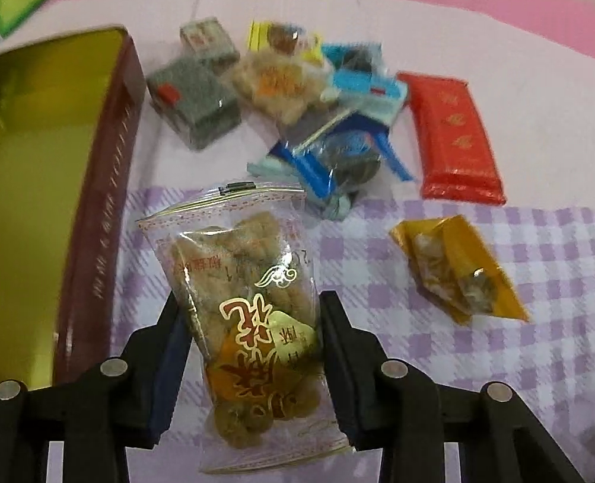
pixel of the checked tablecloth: (370, 271)
